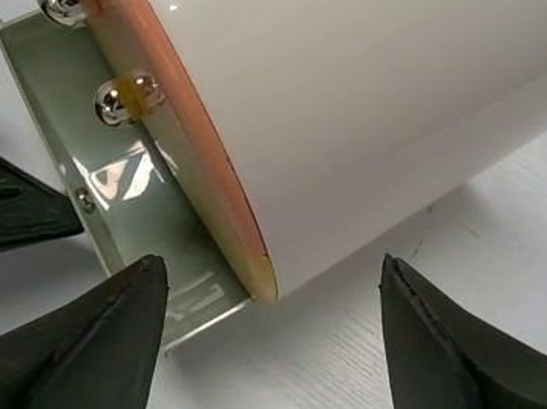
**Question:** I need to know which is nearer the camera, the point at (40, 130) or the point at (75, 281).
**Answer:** point at (40, 130)

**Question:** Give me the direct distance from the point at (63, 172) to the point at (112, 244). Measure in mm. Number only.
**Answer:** 50

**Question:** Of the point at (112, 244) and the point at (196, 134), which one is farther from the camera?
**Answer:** point at (112, 244)

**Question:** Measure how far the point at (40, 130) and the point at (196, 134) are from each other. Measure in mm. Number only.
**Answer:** 184

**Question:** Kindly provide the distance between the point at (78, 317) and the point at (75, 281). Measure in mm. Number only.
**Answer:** 313

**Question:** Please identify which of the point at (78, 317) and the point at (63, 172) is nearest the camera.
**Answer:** point at (78, 317)

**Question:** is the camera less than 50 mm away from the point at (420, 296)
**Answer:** no

